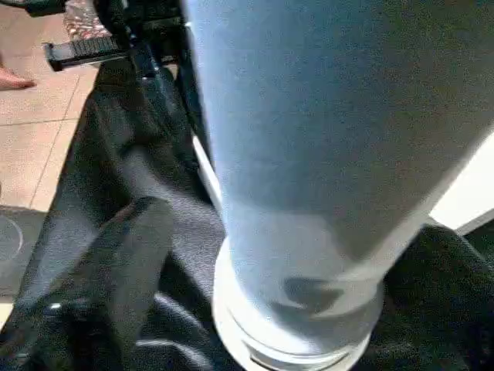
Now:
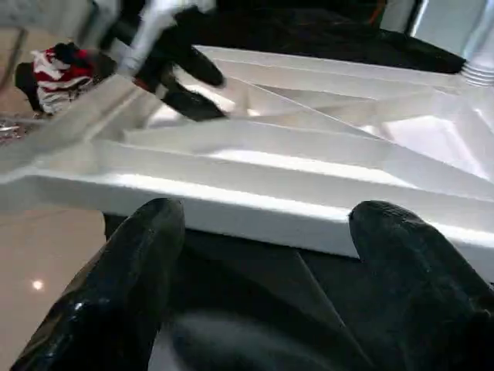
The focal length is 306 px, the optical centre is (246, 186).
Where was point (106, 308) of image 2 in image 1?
on the gripper
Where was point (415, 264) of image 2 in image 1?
on the gripper
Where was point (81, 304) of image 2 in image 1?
on the gripper
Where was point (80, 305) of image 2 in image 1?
on the gripper
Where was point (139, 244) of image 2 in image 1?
on the gripper
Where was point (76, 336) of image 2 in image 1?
on the gripper
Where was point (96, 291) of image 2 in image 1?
on the gripper
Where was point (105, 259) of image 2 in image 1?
on the gripper
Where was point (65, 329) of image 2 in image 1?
on the gripper
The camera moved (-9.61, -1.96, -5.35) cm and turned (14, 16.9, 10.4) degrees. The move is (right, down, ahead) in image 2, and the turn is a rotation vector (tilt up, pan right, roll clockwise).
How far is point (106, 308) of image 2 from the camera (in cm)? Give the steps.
Same point in image 1: it moves with the camera, so can't triangulate
Depth by eye ≈ 6.1 cm
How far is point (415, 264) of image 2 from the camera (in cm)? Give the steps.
Same point in image 1: it moves with the camera, so can't triangulate
Depth by eye ≈ 7.2 cm
